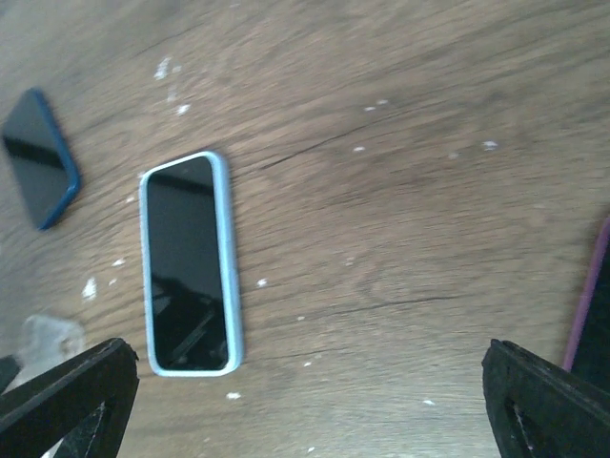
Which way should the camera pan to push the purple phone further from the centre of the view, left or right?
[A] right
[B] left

[B]

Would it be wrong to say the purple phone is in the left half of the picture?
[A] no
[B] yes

[B]

